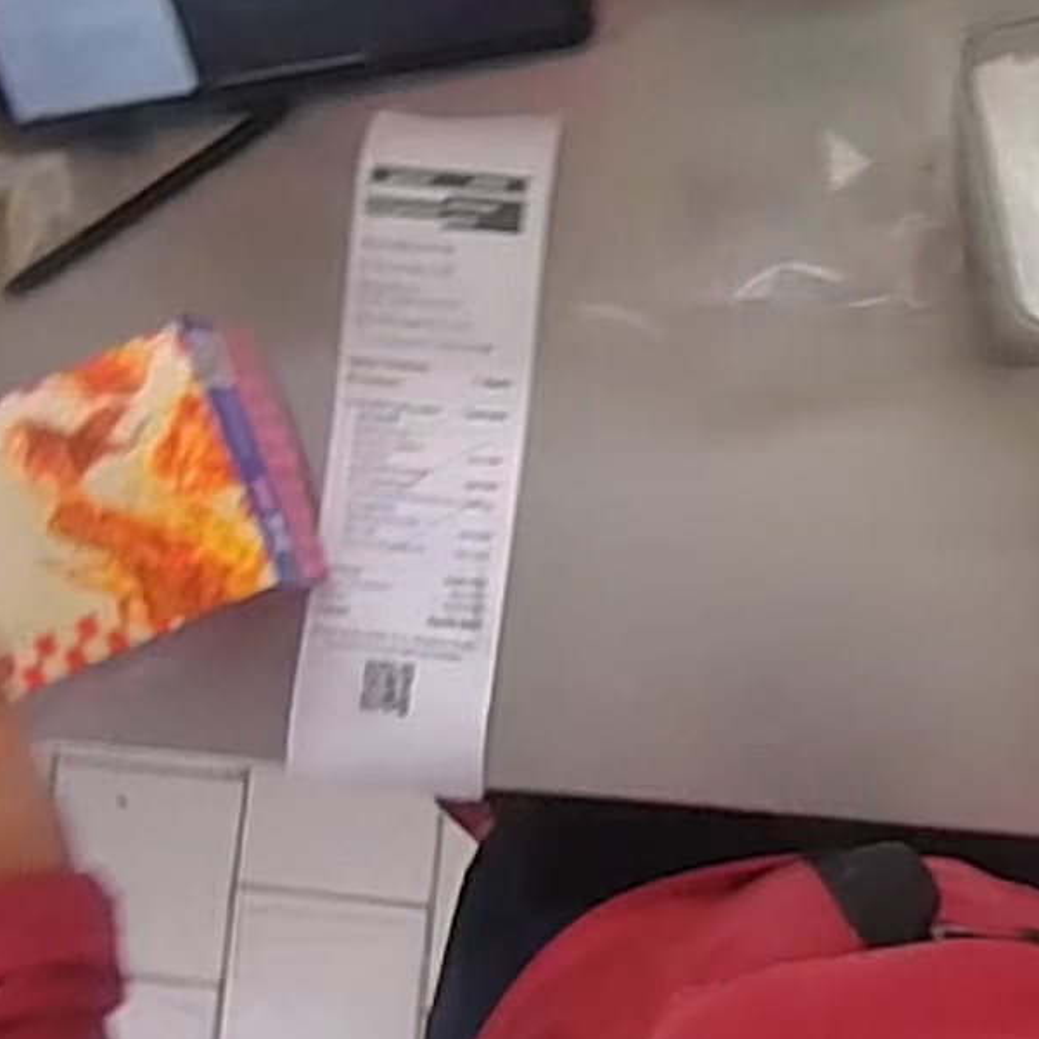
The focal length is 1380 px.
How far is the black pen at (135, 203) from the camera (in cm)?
58.8
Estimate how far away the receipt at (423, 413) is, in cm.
55.5
